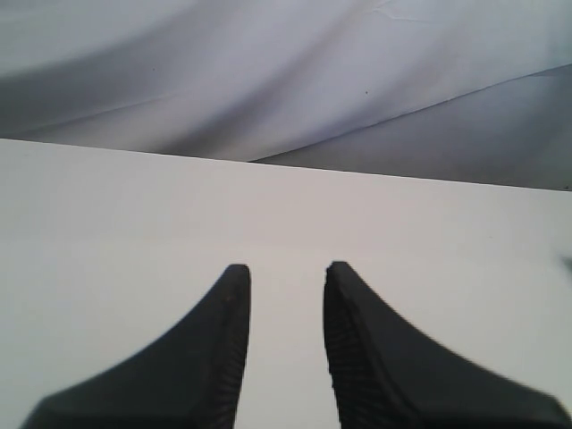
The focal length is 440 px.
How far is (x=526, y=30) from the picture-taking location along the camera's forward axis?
85.1 centimetres

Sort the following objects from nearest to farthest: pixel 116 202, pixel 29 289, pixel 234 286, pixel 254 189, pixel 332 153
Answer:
pixel 234 286, pixel 29 289, pixel 116 202, pixel 254 189, pixel 332 153

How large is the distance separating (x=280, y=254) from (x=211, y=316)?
404 mm

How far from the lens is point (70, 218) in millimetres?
510

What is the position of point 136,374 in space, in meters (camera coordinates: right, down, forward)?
(-0.021, 0.025, 0.062)

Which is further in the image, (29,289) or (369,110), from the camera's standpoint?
(369,110)

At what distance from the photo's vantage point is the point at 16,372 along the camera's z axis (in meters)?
0.326

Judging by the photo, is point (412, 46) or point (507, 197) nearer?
point (507, 197)

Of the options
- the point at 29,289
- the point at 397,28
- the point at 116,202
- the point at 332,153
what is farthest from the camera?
the point at 332,153

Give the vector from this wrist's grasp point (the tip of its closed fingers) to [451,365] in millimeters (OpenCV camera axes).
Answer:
(24, -5, -51)

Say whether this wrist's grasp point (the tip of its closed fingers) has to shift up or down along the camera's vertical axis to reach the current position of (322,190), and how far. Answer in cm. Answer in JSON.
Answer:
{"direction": "up", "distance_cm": 3.7}

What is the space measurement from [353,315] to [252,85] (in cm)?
84.5

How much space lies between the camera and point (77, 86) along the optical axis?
2.947 feet

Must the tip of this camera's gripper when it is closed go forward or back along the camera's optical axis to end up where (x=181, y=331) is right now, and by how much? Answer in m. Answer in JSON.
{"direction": "back", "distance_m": 0.040}

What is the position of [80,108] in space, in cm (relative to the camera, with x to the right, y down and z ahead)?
(-42.1, -17.8, 91.8)

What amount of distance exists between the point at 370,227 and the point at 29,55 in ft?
2.495

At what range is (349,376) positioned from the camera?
9.2 centimetres

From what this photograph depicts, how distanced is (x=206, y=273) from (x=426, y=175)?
2.226ft

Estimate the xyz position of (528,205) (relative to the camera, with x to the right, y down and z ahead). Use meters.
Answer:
(0.356, 0.015, 0.648)

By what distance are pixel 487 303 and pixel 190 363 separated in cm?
44.5

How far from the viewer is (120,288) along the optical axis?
0.416 meters

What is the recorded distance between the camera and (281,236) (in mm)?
517

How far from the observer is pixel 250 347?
1.203ft

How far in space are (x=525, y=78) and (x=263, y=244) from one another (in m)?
0.696

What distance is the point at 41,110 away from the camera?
3.016 ft

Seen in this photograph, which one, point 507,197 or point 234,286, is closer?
point 234,286

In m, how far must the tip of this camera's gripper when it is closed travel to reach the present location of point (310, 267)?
0.353
